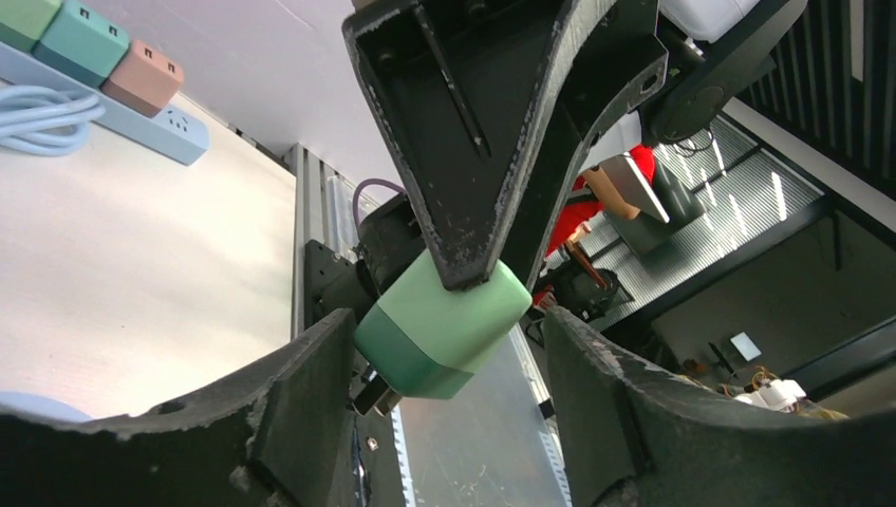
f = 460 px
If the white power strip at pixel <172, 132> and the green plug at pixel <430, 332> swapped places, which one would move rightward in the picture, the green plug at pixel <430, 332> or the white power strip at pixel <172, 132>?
the white power strip
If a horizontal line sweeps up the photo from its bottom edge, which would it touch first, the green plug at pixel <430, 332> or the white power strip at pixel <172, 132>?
the green plug
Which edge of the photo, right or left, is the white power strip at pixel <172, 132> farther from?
right
